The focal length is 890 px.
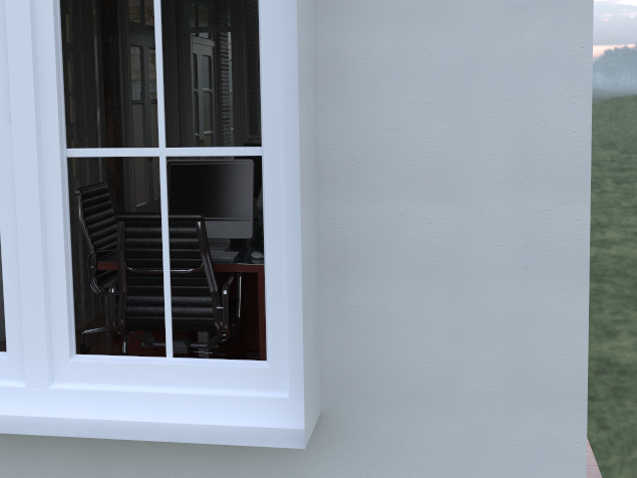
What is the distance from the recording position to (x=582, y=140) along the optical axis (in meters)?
2.24

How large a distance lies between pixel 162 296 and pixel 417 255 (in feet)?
7.18

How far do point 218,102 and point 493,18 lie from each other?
7.42 meters

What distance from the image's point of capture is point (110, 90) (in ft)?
21.1

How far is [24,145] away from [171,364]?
699 millimetres

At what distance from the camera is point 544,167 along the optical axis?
2.27 metres

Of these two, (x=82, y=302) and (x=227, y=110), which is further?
(x=227, y=110)

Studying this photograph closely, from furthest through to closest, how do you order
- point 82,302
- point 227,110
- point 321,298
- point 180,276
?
point 227,110 → point 82,302 → point 180,276 → point 321,298

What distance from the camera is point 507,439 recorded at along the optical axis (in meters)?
2.40

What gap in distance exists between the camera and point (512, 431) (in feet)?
7.84

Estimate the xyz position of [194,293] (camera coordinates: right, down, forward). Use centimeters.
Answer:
(-59, 26, 425)

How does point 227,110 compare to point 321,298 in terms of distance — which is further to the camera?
point 227,110

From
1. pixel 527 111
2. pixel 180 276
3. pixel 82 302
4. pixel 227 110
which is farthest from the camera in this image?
pixel 227 110

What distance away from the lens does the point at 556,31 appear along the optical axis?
221 centimetres

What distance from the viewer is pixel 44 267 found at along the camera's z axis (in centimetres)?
238

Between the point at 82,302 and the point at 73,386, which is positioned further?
the point at 82,302

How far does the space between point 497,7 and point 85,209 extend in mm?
3610

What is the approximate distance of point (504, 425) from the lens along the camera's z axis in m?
2.39

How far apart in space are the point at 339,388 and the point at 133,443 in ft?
2.05

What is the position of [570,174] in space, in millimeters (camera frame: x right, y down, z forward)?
(638, -165, 2260)

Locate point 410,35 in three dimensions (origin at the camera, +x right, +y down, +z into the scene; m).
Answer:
(0.24, -0.52, 2.26)

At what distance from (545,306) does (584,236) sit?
0.21 m

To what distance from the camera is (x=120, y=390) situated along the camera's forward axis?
7.88 ft
